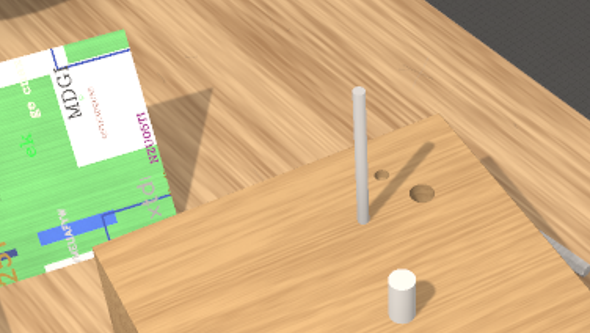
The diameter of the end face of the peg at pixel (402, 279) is 9 mm.
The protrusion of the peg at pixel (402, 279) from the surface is 18 mm.
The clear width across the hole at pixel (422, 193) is 10 mm.
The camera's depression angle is 45°.
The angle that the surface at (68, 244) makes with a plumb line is 30°.
